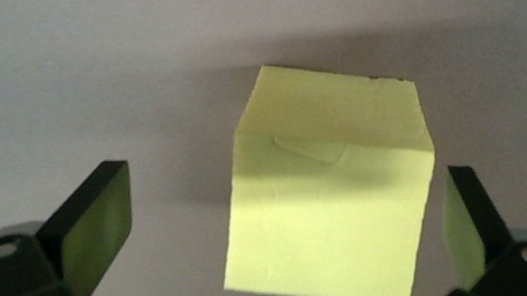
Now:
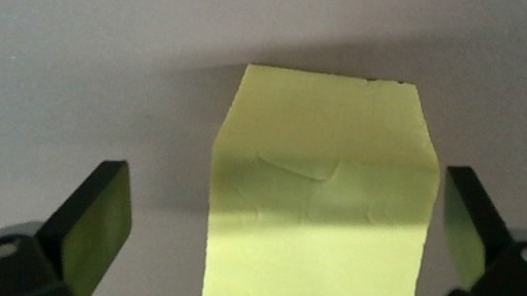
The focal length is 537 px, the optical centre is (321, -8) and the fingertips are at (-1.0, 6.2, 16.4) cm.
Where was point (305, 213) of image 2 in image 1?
[317, 193]
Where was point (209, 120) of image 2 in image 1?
[228, 116]
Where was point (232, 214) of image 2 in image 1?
[252, 196]
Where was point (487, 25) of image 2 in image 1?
[478, 26]
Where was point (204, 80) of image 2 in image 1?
[223, 80]
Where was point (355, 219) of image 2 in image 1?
[361, 198]
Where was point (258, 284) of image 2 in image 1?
[276, 259]
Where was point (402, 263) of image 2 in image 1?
[403, 237]
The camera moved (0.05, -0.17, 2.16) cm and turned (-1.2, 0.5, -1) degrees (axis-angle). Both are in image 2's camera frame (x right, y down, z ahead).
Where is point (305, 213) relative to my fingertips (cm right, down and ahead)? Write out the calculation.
In image 1: (317, 193)
Lens distortion: small
With the camera's turn undone = (317, 193) rotated by (1.2, -0.5, 1) degrees = (309, 180)
Parallax in y = 180 - 213 = -33 px
Pixels from centre = 180 - (-8) = 188 px
Depth = (focal length · move down - pixels from centre · move ahead) / parallax = (537 · (-0.17) - 188 · 2.16) / (-33) = (-91.29 - 406.08) / (-33) = -497.37 / (-33) = 15.1 cm
Right of the camera = (x - centre x) · depth / focal length = (305 - 321) · 15.1 / 537 = -0.4 cm
Down from the camera = (y - centre y) · depth / focal length = (213 - (-8)) · 15.1 / 537 = 6.2 cm
Offset = (right, down, depth) - fingertips = (-0.4, 6.2, 15.1) - (-1.0, 6.2, 16.4) = (0.6, 0.0, -1.3) cm
If I closed now, would that point be between the fingertips? yes
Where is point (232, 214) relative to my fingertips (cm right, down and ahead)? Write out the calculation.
In image 1: (252, 196)
Lens distortion: small
With the camera's turn undone = (252, 196) rotated by (1.2, -0.5, 1) degrees = (244, 182)
Parallax in y = 182 - 214 = -32 px
Pixels from centre = 182 - (-8) = 190 px
Depth = (focal length · move down - pixels from centre · move ahead) / parallax = (537 · (-0.17) - 190 · 2.16) / (-32) = (-91.29 - 410.4) / (-32) = -501.69 / (-32) = 15.7 cm
Right of the camera = (x - centre x) · depth / focal length = (232 - 321) · 15.7 / 537 = -2.6 cm
Down from the camera = (y - centre y) · depth / focal length = (214 - (-8)) · 15.7 / 537 = 6.5 cm
Offset = (right, down, depth) - fingertips = (-2.6, 6.5, 15.7) - (-1.0, 6.2, 16.4) = (-1.6, 0.3, -0.7) cm
If I closed now, would that point be between the fingertips? yes
